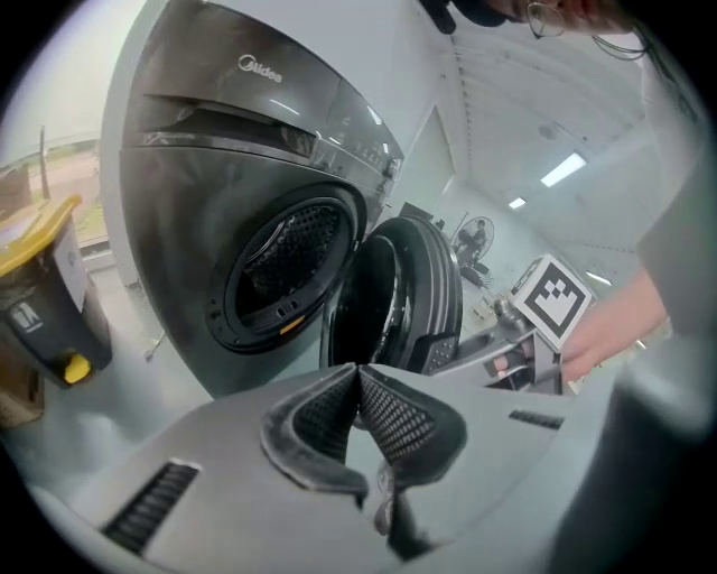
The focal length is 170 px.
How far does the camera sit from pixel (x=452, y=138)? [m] 2.490 m
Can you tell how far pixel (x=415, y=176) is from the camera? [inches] 104.4 in
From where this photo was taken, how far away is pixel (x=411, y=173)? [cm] 250.5 cm
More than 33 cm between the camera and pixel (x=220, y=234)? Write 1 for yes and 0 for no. 0
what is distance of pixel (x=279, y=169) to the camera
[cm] 17.8 cm
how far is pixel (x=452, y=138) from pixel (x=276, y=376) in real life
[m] 4.387 m
